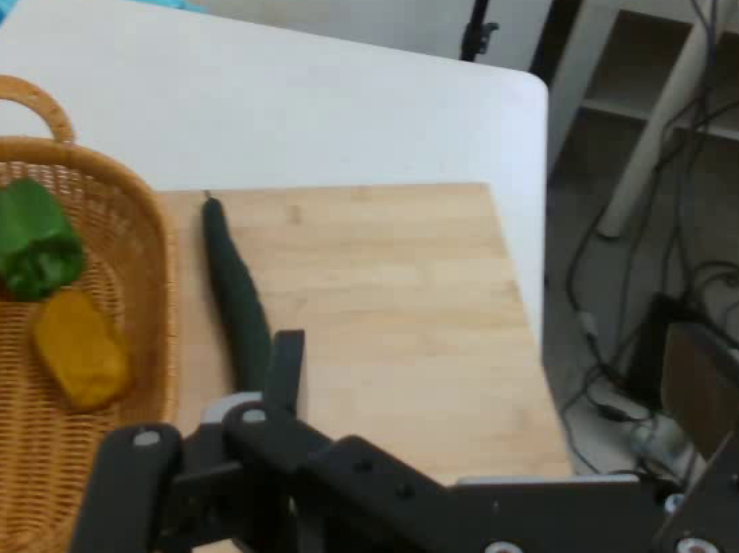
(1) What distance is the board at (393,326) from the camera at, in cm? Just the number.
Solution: 66.9
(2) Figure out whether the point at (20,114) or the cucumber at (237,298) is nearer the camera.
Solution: cucumber at (237,298)
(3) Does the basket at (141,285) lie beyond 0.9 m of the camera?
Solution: No.
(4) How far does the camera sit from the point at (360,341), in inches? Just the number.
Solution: 25.8
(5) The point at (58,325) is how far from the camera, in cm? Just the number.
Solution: 57.0
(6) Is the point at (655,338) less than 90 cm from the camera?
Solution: No.
